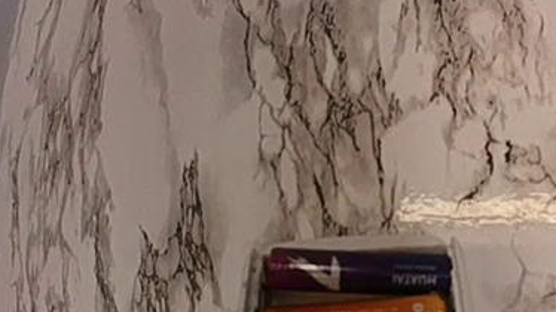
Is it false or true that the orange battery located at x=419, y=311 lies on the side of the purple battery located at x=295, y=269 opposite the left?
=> true
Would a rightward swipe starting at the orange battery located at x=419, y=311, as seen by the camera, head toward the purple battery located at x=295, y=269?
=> no
